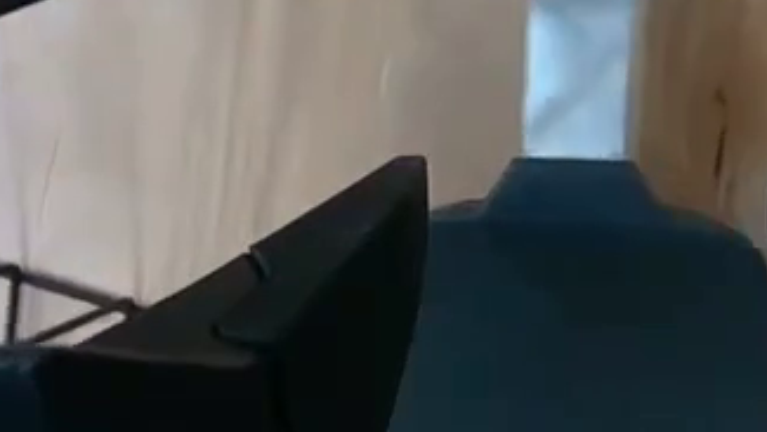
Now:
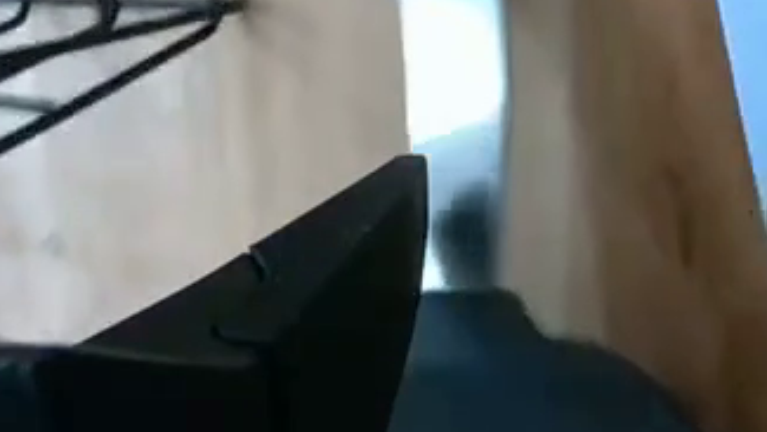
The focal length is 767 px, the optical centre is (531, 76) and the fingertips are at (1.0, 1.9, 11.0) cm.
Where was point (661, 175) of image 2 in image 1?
[717, 92]
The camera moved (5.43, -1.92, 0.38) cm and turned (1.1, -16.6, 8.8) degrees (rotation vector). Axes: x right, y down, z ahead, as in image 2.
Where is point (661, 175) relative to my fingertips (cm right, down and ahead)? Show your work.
In image 1: (717, 92)
Lens distortion: small
Corrected for the turn = (717, 92) rotated by (-1.1, 16.6, -8.8) degrees = (979, 59)
Shift in x = 979 - 661 = 318 px
Pixels from centre = 979 - 531 = 448 px
Depth = (focal length · move right - pixels from centre · move ahead) / shift = (767 · 5.43 - 448 · 0.38) / 318 = (4164.81 - 170.24) / 318 = 3994.57 / 318 = 12.6 cm
Right of the camera = (x - centre x) · depth / focal length = (661 - 531) · 12.6 / 767 = 2.1 cm
Down from the camera = (y - centre y) · depth / focal length = (175 - 76) · 12.6 / 767 = 1.6 cm
Offset = (right, down, depth) - fingertips = (2.1, 1.6, 12.6) - (1.0, 1.9, 11.0) = (1.1, -0.3, 1.6) cm
Between the fingers? no
